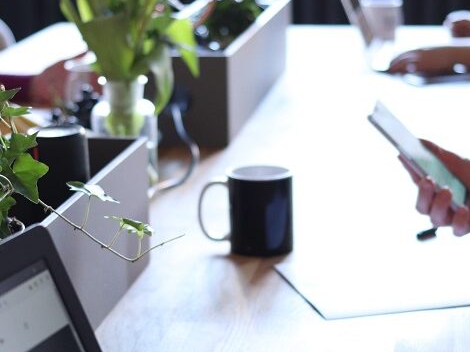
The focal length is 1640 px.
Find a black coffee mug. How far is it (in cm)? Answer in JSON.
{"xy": [256, 210], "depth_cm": 189.1}
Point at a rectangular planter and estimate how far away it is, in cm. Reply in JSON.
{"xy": [83, 251], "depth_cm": 167.6}
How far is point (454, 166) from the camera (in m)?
2.011
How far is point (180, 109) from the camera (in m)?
2.365
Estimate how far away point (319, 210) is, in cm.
207.2
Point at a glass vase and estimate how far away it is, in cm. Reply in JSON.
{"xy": [127, 116], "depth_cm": 213.6}
